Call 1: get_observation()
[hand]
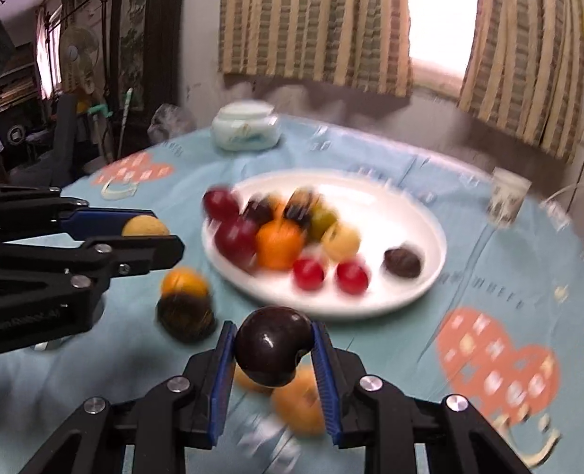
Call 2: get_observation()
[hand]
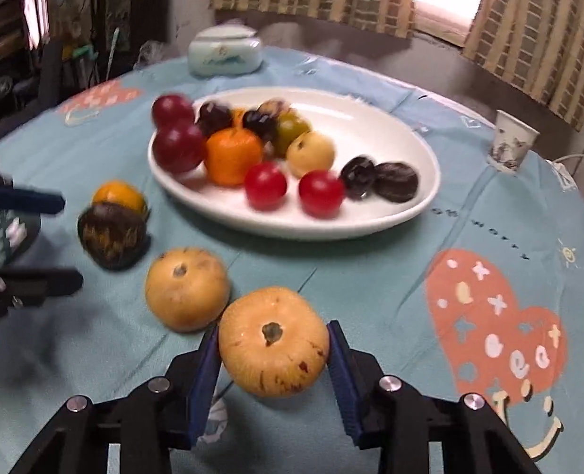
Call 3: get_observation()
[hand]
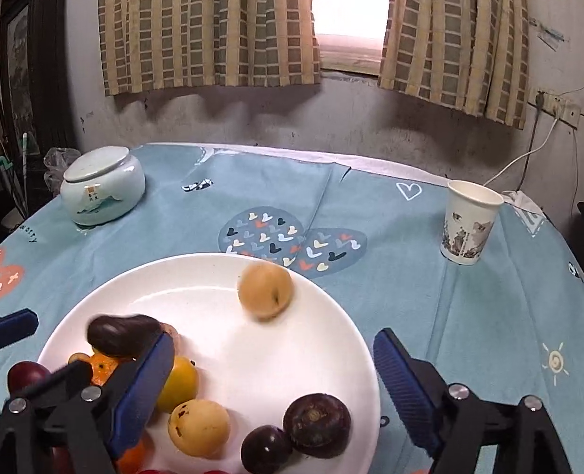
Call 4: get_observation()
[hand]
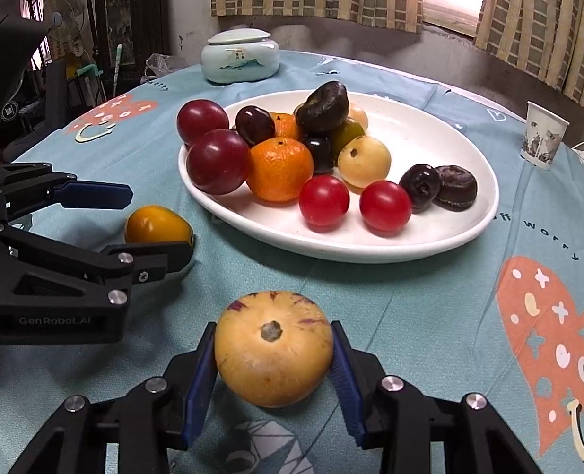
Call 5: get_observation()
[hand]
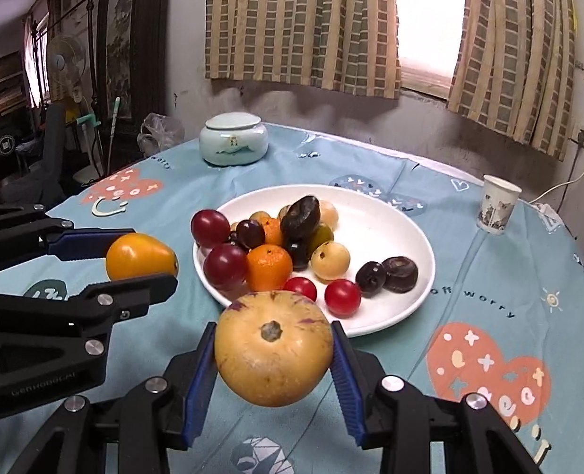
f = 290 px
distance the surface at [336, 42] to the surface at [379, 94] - 25 cm.
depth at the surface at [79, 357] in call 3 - 16 cm.
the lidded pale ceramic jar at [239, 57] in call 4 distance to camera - 39 cm.
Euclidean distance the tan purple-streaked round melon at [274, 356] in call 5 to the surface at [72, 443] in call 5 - 7 cm.
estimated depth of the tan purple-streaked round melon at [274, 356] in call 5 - 9 cm.
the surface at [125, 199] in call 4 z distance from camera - 18 cm.
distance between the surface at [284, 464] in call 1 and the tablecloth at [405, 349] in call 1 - 13 cm.
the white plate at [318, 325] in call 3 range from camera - 21 cm.
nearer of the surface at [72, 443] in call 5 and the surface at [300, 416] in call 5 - The surface at [72, 443] in call 5.
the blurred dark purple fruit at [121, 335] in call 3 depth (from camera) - 14 cm.
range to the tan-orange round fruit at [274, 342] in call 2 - 10 cm.
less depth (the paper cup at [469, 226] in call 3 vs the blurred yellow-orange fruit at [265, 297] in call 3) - The blurred yellow-orange fruit.
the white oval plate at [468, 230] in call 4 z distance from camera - 14 cm.
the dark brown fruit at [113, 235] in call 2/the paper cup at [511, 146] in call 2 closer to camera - The dark brown fruit.
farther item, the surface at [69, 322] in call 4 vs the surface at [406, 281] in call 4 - The surface at [406, 281] in call 4.
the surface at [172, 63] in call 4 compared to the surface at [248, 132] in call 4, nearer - The surface at [248, 132] in call 4.
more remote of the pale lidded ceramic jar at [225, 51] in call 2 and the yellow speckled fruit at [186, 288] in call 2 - The pale lidded ceramic jar.
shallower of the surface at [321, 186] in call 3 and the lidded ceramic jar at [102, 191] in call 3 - The lidded ceramic jar at [102, 191] in call 3.
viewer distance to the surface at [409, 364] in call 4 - 12 cm.
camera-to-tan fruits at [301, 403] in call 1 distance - 15 cm.
